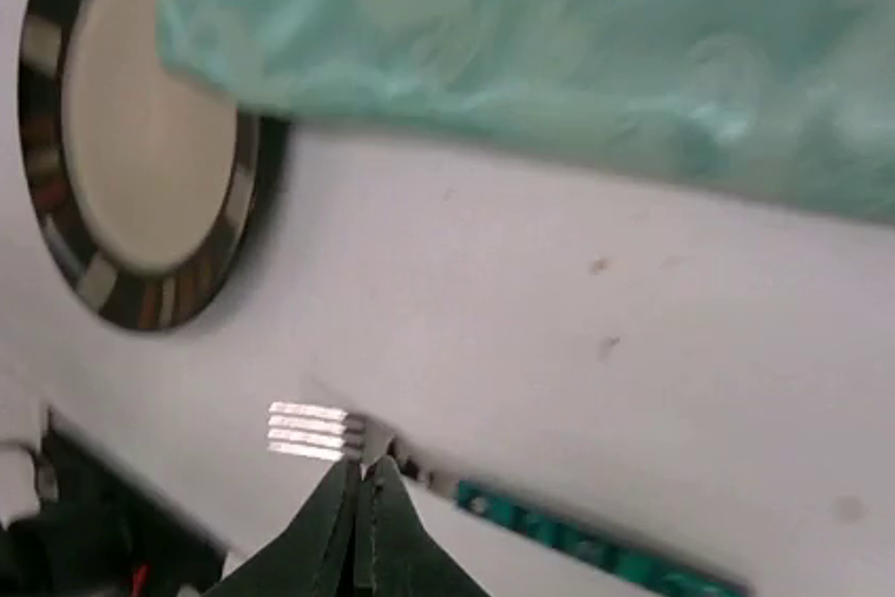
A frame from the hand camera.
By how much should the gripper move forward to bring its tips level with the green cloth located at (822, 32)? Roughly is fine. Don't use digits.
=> fourteen centimetres
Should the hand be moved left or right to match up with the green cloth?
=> right
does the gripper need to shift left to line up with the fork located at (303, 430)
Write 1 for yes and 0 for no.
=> 1
